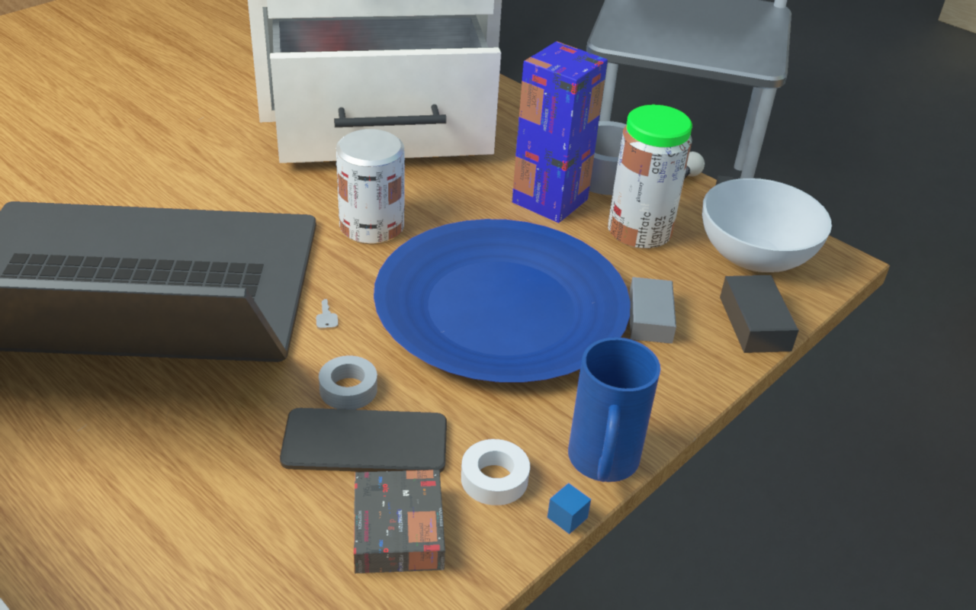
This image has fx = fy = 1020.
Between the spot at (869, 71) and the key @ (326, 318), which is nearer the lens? key @ (326, 318)
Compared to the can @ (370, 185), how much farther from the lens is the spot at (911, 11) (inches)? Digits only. 101.0
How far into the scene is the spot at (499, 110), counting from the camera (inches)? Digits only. 55.2
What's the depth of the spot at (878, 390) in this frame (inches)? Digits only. 83.2
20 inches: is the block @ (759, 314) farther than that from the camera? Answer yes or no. Yes
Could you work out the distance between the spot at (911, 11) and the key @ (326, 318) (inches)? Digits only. 129.6
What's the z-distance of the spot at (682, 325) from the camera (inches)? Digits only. 42.2
